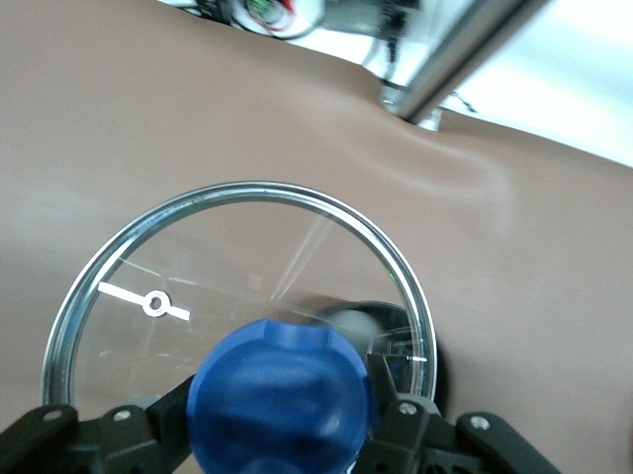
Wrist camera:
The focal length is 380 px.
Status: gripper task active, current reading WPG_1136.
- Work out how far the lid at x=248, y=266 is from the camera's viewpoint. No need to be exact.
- Relative to the camera, the lid at x=248, y=266 sits at a depth of 0.43 m.
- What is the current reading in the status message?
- The current reading is WPG_1136.
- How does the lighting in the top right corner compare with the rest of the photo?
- The top right corner is much brighter and looks washed out.
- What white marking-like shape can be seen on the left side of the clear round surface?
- There is a white ring with a straight arm extending from each side.
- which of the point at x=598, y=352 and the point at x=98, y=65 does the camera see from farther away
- Comparing how far the point at x=598, y=352 and the point at x=98, y=65 are from the camera, the farther is the point at x=598, y=352.
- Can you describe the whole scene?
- A black gripper is at a blue knob on a round, clear lid with a shiny metal rim. Beneath it is a plain brownish surface, with a metal post and some cables near the top edge.
